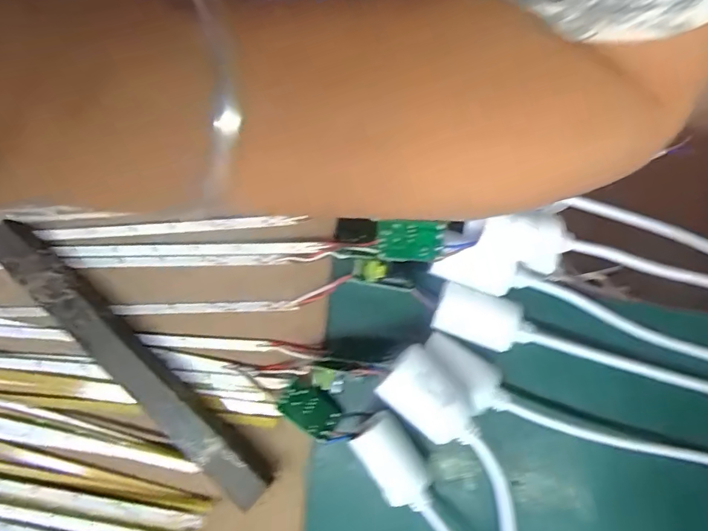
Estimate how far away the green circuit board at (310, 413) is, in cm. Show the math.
Endpoints: (283, 389), (337, 425)
Actual span ≈ 3.6 cm
Apparent span = √((337 − 283)² + (425 − 389)²) = 65 px
Focal length ≈ 480 px
Distance from the camera = focal length × actual span ÷ apparent span = 480 × 3.6 ÷ 65 = 26.6 cm
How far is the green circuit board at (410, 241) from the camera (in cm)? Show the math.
Endpoints: (375, 238), (444, 239)
Actual span ≈ 3.7 cm
Apparent span = √((444 − 375)² + (239 − 238)²) = 69 px
Distance from the camera = focal length × actual span ÷ apparent span = 480 × 3.7 ÷ 69 = 25.7 cm
